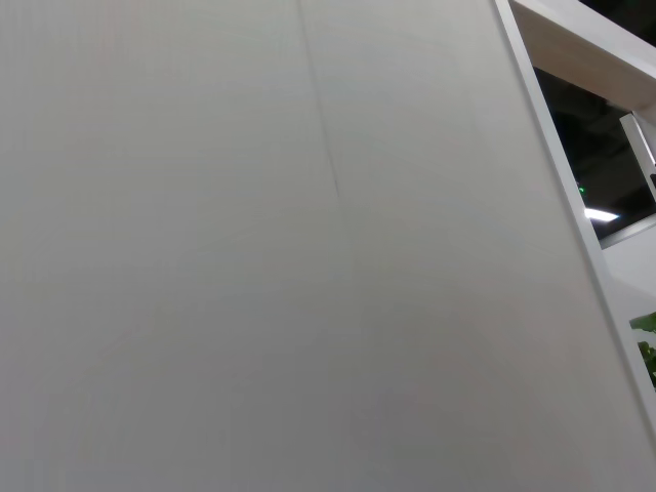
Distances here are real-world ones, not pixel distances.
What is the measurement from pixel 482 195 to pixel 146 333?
517 mm

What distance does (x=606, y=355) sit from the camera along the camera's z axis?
0.896 meters

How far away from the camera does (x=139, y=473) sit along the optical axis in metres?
0.468

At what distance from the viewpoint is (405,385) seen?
64.9 cm

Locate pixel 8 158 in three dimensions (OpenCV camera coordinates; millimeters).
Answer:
(-255, -70, 490)

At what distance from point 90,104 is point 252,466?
0.342 m

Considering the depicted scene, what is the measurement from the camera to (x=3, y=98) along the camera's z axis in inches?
19.85

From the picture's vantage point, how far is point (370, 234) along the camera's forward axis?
2.285 ft

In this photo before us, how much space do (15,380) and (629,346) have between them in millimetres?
834

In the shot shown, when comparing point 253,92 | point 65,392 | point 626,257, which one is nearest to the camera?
point 65,392

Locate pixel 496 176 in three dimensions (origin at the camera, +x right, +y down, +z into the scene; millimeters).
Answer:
(231, -101, 890)

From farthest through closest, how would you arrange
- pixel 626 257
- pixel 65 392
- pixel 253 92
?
1. pixel 626 257
2. pixel 253 92
3. pixel 65 392

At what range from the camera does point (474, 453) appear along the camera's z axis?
26.54 inches

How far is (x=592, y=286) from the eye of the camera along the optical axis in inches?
37.02

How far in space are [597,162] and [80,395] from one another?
4.986m

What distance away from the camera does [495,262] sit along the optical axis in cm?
81.6

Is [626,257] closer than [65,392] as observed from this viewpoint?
No

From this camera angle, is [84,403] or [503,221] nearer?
[84,403]

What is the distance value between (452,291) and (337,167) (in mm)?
204

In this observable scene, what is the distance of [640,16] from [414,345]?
375.7 cm

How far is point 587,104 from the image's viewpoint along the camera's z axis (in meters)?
4.294

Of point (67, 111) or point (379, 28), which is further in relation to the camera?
point (379, 28)

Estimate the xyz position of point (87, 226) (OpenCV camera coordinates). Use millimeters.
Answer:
(-201, -17, 508)
